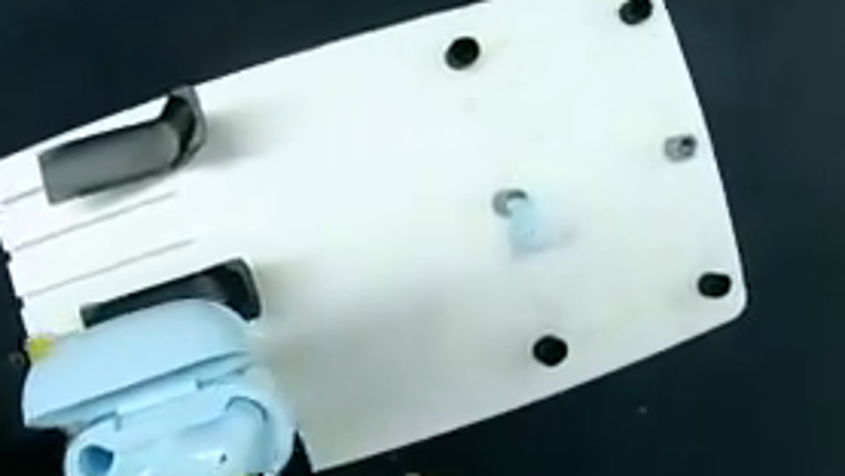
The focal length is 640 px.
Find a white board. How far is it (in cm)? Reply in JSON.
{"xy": [355, 166], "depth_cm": 24.3}
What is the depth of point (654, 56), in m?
0.242
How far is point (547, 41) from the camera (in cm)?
24.2
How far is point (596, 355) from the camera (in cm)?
24.4
